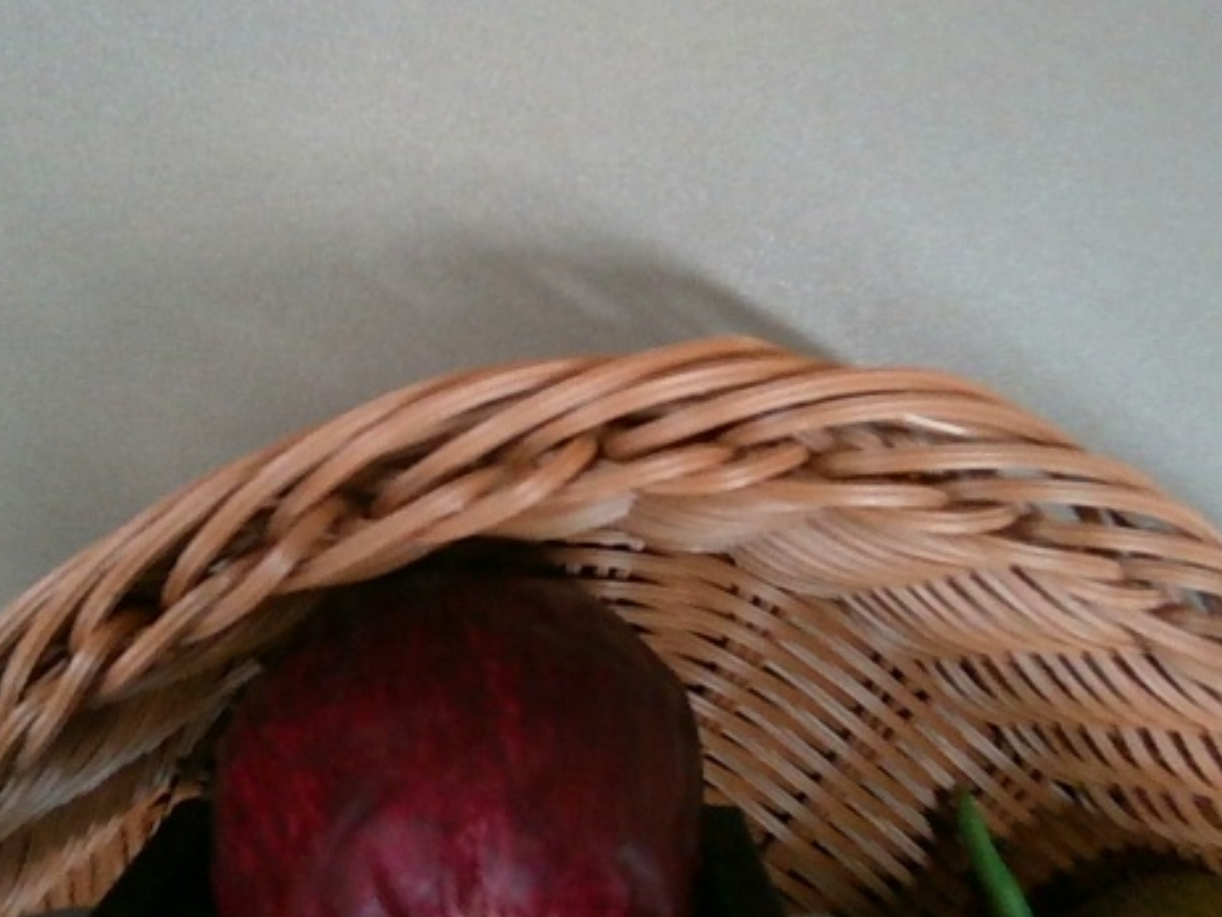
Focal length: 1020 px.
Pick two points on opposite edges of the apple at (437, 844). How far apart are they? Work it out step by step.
Physical span: about 5.9 cm
Edge pixels: (214, 844), (699, 844)
Span in pixels = 699 - 214 = 485 px
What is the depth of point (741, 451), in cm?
11.9
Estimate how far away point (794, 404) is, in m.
0.116
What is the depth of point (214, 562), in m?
0.113
